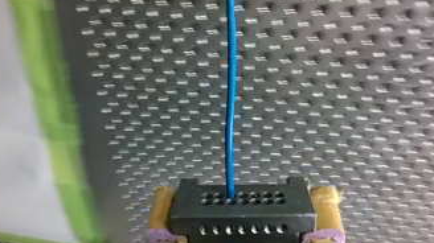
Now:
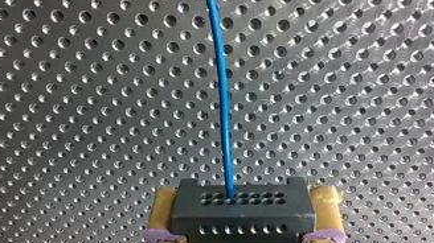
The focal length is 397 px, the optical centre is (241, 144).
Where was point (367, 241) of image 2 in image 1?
out of view
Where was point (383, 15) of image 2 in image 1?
out of view
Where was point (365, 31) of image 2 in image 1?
out of view
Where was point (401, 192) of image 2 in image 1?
out of view
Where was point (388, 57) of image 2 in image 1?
out of view
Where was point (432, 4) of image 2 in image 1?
out of view
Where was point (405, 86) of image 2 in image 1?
out of view
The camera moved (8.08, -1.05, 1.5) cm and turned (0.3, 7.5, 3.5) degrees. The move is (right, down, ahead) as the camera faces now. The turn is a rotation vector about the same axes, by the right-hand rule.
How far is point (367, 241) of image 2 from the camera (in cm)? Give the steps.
Match in image 1: out of view, so can't triangulate
Depth by eye ≈ 43.0 cm
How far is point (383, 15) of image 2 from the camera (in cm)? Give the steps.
Match in image 1: out of view, so can't triangulate
Depth by eye ≈ 27.6 cm
